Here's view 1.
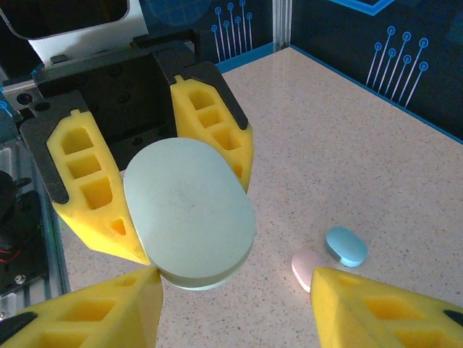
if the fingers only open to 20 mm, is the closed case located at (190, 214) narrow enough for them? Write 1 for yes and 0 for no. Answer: 0
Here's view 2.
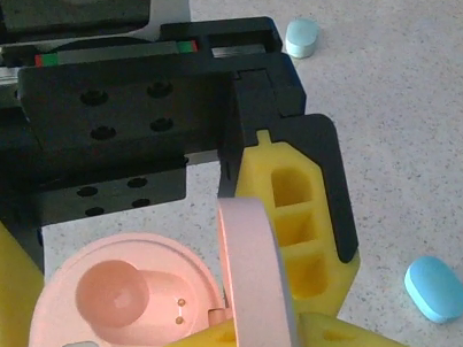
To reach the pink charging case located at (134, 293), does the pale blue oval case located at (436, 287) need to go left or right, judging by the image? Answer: Left
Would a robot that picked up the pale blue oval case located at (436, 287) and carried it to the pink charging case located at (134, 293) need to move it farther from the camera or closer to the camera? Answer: Closer
